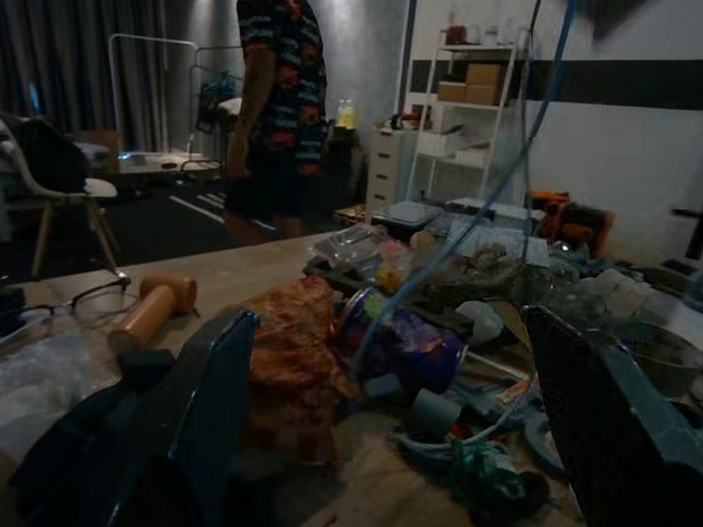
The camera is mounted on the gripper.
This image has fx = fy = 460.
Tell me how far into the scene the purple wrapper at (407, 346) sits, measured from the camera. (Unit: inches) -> 14.1
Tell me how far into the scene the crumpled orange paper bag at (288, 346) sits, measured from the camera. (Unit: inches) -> 12.8
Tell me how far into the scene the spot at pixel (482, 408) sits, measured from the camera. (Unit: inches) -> 13.5
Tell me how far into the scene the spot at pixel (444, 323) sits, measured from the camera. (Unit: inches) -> 16.8
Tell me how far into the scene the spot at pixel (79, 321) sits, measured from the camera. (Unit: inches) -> 17.1
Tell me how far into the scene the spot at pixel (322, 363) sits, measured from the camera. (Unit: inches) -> 12.6
